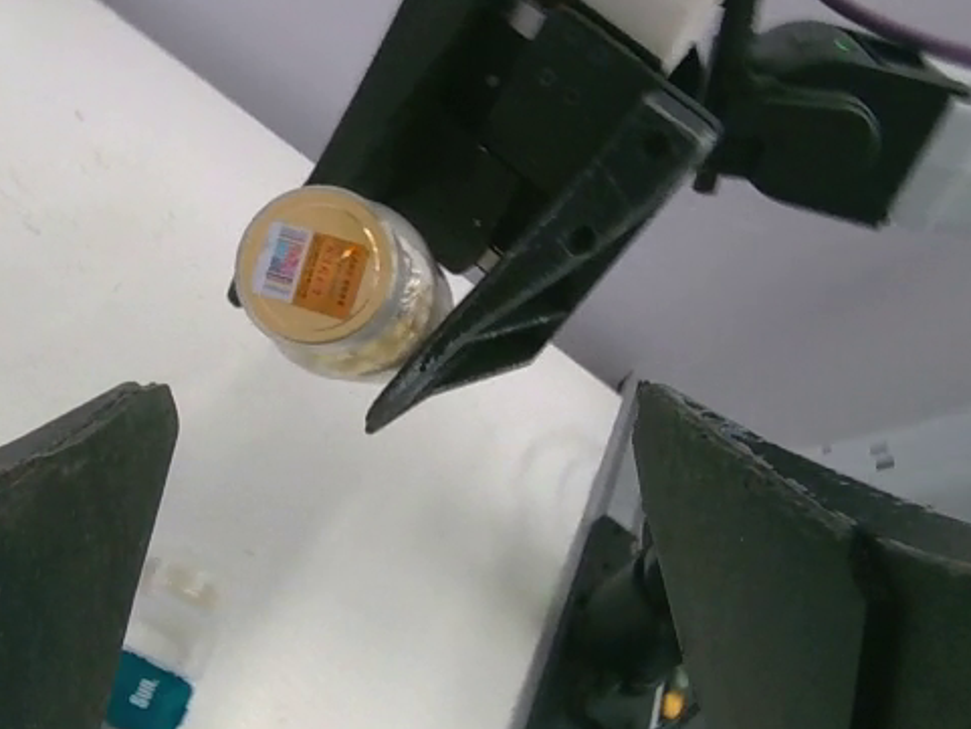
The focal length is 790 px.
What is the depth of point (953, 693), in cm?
6.2
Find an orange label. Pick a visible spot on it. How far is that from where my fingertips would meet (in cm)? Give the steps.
Where the fingertips would meet: pixel (399, 403), depth ≈ 14.9 cm
Orange label: pixel (332, 263), depth ≈ 18.5 cm
Ahead = object depth - fingertip depth = 18.5 - 14.9 = 3.6 cm
Right of the fingertips ≈ -1.6 cm
Down from the fingertips ≈ -2.8 cm
Distance = √(ahead² + right² + down²) = √(3.6² + (-1.6)² + (-2.8)²) = 4.8 cm
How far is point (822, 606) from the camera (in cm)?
8.1
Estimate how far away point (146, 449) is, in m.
0.135
